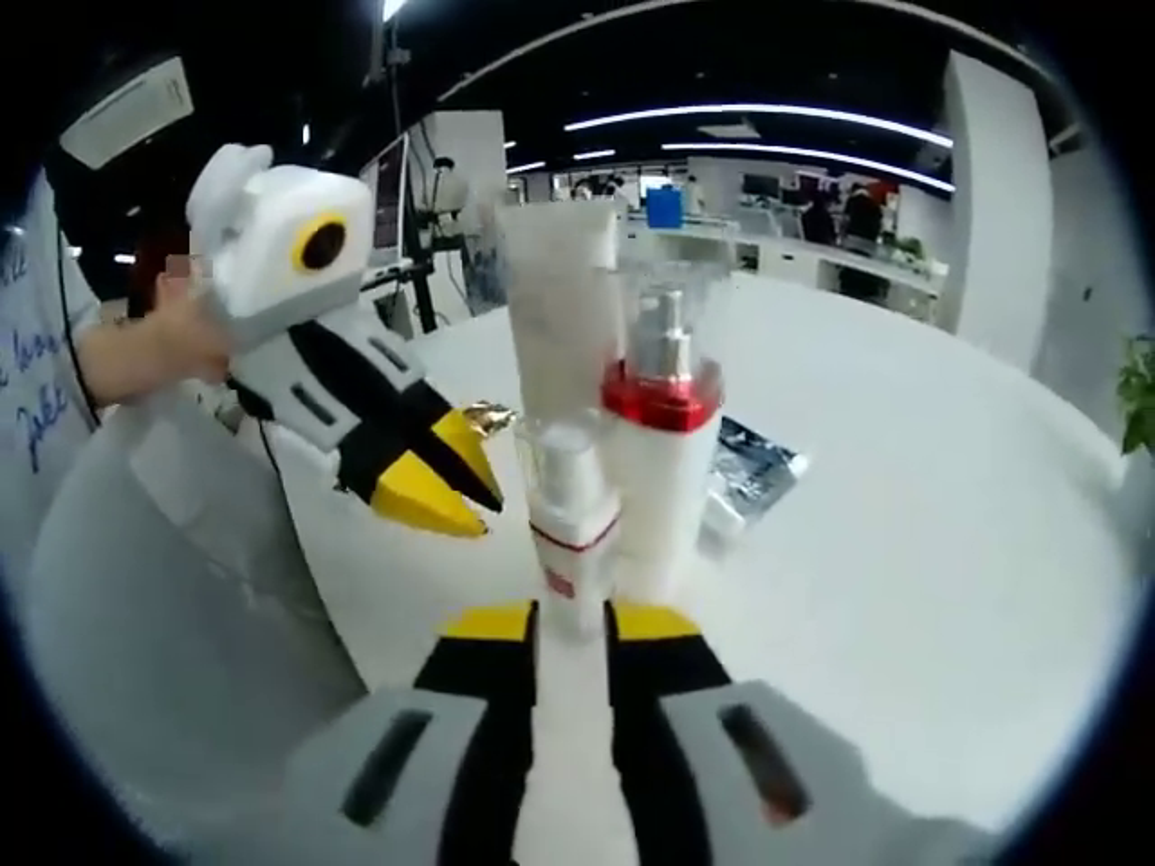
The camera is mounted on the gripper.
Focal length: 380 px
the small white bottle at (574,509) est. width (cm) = 3.1
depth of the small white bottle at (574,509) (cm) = 12.2
